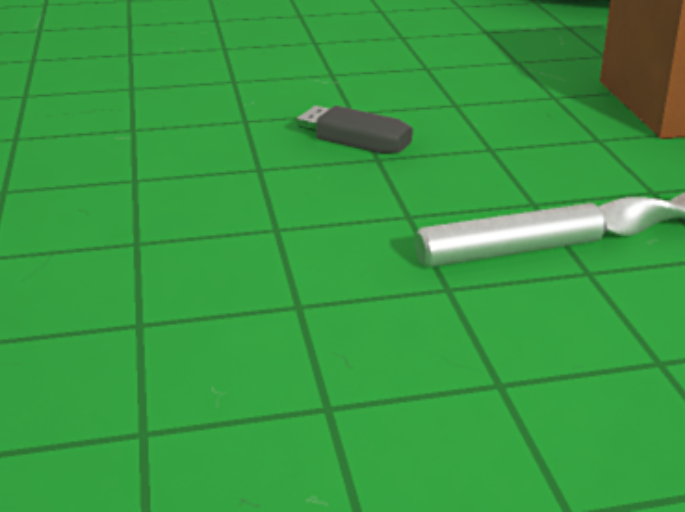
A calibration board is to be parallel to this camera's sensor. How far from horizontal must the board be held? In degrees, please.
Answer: 58°
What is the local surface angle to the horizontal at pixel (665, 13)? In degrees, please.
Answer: 90°
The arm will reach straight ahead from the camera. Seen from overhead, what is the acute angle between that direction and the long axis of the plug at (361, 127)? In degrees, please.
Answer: 62°
